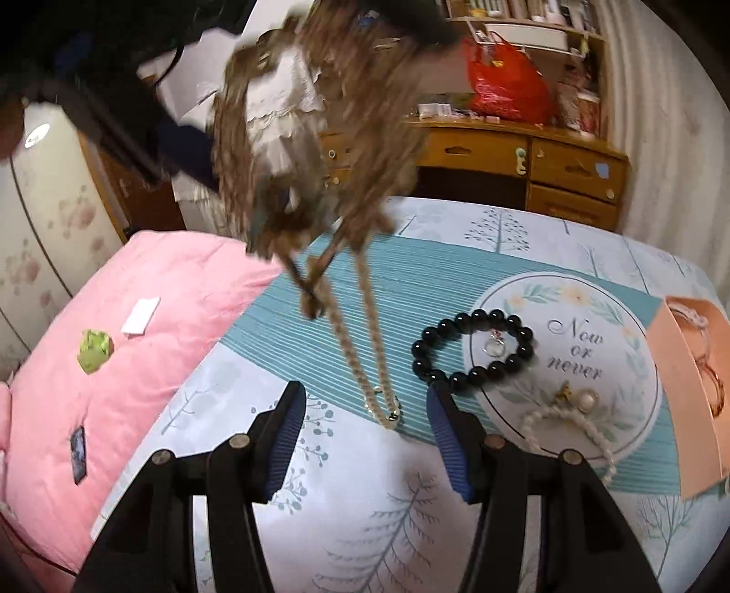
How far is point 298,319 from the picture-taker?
0.273 metres

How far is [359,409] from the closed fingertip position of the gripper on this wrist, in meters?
0.070

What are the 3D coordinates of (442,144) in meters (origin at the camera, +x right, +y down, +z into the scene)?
(0.262, -0.582, 0.807)

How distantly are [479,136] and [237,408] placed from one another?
958mm

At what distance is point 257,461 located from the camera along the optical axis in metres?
0.070

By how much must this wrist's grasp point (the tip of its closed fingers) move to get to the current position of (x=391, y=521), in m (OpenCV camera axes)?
(0.014, 0.086, 0.002)

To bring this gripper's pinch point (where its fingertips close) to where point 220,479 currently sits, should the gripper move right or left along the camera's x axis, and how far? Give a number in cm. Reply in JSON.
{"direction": "left", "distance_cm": 4.0}

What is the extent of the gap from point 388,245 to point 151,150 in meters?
0.292

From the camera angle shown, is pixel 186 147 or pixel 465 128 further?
pixel 465 128

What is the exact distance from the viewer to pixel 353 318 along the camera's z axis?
10.18 inches

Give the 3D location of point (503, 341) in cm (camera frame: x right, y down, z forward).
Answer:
(11.2, 2.2, 20.8)

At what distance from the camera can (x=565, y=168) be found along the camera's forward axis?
623 millimetres

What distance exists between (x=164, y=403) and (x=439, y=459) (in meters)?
0.468

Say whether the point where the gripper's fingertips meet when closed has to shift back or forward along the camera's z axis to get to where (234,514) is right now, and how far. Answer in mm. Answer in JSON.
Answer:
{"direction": "back", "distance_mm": 82}

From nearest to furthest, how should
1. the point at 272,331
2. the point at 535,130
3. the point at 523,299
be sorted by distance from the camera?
the point at 523,299 → the point at 272,331 → the point at 535,130

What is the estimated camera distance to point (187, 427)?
0.198 metres

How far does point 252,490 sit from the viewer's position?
0.063m

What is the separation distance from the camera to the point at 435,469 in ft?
0.494

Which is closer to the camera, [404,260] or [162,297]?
[404,260]

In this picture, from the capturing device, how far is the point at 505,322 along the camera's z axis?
0.696 ft

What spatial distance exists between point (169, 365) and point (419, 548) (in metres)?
0.530

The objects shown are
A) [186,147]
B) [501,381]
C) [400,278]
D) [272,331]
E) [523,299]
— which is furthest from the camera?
[400,278]

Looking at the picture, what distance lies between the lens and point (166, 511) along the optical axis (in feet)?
0.142

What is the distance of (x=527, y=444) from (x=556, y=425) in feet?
0.091

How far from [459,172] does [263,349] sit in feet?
3.041

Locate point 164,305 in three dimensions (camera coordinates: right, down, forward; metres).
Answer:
(-0.528, -0.021, 0.591)
